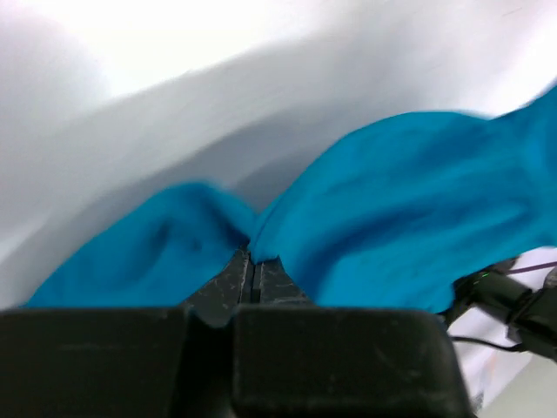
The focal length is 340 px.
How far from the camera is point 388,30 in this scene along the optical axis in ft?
0.830

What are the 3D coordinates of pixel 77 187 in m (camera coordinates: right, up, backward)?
(-0.106, 0.013, -0.184)

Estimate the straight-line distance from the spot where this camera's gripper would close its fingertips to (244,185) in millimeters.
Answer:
97

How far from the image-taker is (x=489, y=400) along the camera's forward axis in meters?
0.864

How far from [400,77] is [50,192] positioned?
0.862 ft

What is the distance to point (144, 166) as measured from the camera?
199mm

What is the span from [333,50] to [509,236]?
6.32 inches

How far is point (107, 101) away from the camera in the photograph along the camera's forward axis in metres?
0.176

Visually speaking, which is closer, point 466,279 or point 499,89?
point 499,89

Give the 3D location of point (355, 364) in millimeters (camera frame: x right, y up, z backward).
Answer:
(8, -14, -31)

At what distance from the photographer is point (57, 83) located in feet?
0.533

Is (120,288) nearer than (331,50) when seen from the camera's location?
Yes

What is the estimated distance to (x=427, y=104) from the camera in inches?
12.11

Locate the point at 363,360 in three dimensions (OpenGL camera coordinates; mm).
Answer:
(9, -14, -32)

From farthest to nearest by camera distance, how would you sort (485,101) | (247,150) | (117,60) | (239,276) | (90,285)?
(485,101) → (247,150) → (90,285) → (117,60) → (239,276)

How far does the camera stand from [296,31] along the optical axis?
216 millimetres

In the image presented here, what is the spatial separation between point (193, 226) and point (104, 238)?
0.165ft

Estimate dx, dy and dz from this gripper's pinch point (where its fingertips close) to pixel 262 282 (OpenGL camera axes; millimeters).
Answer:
(3, -3, 52)

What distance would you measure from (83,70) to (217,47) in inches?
2.82

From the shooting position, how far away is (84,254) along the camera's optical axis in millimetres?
192

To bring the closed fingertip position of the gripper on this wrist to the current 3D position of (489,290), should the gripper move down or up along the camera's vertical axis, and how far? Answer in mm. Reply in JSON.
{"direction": "down", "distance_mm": 90}

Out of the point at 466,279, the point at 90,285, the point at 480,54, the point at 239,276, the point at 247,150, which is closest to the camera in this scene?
the point at 239,276

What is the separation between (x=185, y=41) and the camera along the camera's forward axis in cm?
18.5

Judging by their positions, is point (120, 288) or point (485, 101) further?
point (485, 101)

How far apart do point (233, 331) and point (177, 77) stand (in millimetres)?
179

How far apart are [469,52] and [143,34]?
28.9cm

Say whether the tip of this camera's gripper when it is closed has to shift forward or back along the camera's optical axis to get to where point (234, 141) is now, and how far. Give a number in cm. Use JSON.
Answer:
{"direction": "forward", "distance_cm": 7.3}
